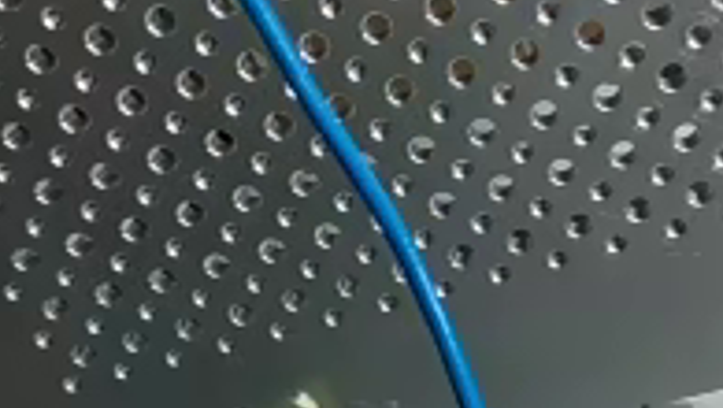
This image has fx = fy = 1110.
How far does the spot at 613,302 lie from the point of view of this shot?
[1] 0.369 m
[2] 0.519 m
1
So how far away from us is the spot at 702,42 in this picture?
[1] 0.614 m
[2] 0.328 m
2
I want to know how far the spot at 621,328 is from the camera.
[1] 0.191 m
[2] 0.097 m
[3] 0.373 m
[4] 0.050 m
3
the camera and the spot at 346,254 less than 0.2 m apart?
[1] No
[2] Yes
1
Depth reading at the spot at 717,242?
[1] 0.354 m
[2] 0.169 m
1
